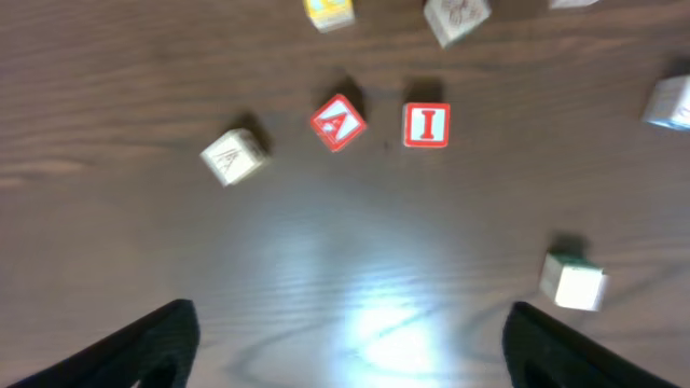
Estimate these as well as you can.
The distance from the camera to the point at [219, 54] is 27.2cm.
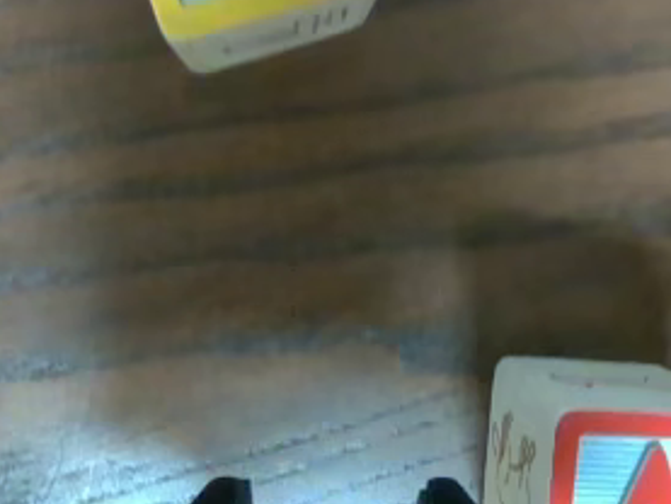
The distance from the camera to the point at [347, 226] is 12.7cm.
